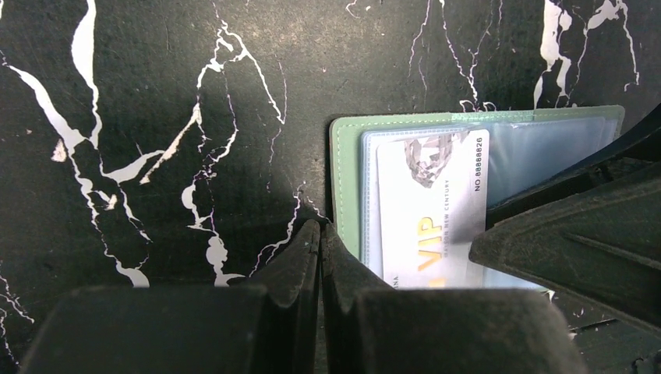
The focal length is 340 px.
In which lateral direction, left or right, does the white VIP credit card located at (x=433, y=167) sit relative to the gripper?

Right.

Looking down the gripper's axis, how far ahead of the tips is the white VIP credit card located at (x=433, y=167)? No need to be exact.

2 cm.

